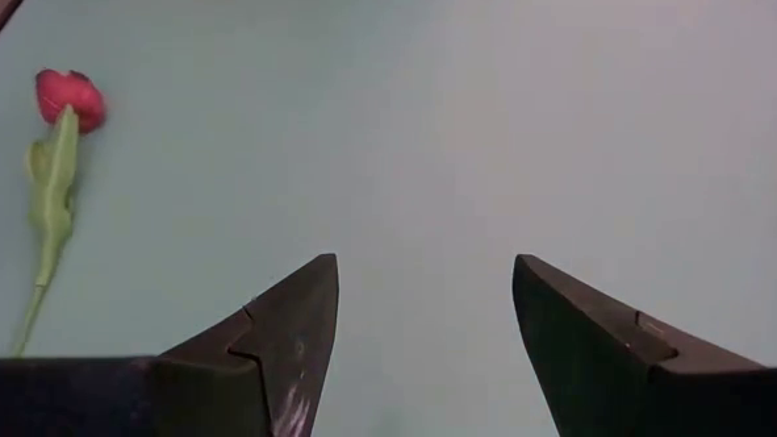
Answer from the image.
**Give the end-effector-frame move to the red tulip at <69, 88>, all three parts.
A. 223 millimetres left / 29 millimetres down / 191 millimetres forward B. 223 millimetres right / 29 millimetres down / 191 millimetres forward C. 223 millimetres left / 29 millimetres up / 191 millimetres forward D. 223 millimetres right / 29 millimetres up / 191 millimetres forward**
C.

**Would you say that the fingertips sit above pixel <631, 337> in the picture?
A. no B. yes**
B.

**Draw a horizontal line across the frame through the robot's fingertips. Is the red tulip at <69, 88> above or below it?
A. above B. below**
A.

